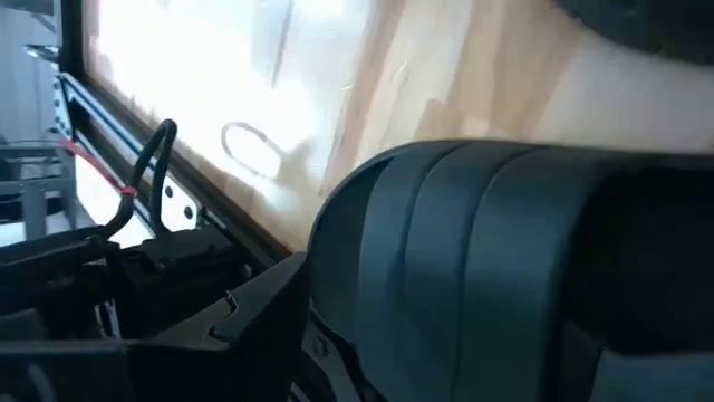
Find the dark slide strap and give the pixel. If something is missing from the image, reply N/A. <472, 257>
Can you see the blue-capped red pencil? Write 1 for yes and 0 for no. 0
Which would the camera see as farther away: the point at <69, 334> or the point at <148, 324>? the point at <148, 324>
